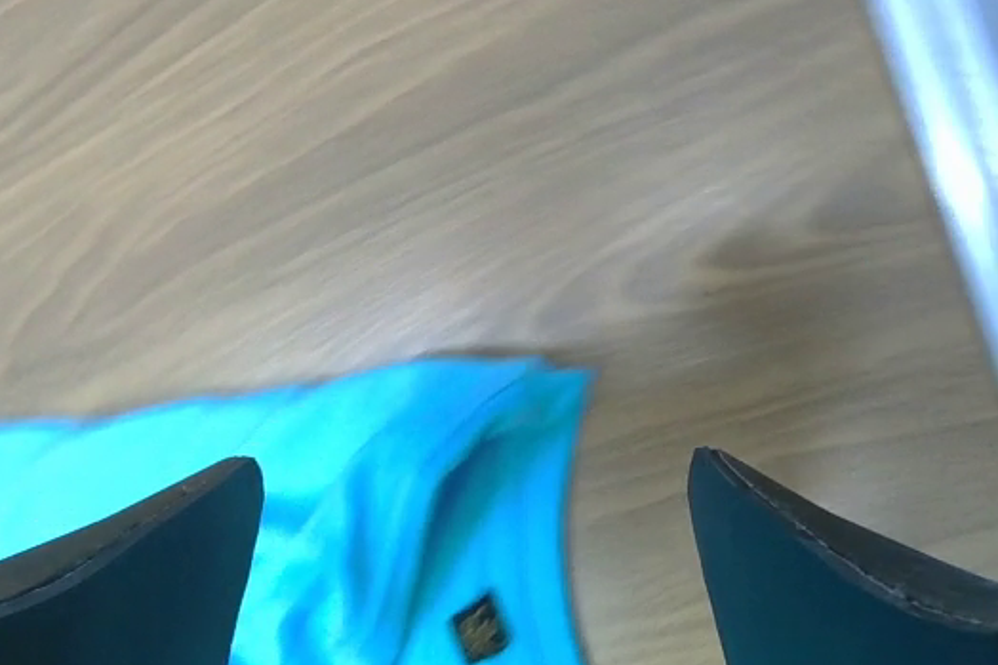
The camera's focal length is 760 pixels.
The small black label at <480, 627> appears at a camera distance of 22.9 centimetres.
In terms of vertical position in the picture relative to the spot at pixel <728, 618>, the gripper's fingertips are further up.
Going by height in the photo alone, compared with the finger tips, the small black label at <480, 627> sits lower.
